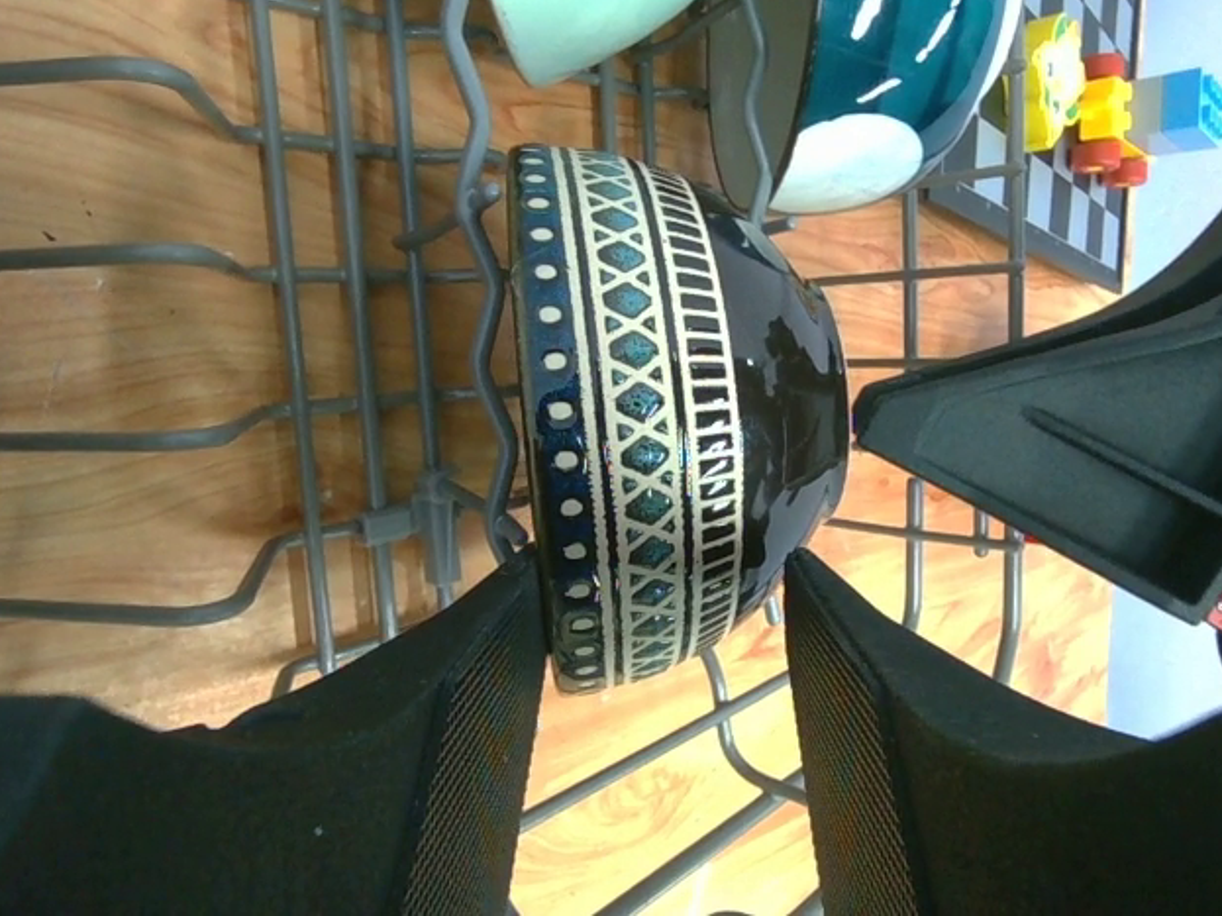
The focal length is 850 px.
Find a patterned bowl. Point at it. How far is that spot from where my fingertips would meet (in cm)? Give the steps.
Where the fingertips would meet: pixel (664, 559), depth ≈ 14.9 cm
Patterned bowl: pixel (685, 397), depth ≈ 12.4 cm
Ahead = object depth - fingertip depth = 12.4 - 14.9 = -2.5 cm
Right of the fingertips ≈ 0.3 cm
Down from the fingertips ≈ -2.7 cm
Straight-line distance = √(ahead² + right² + down²) = √((-2.5)² + 0.3² + (-2.7)²) = 3.7 cm
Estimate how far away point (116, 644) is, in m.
0.17
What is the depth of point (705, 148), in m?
0.28
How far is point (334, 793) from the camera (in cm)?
5.2
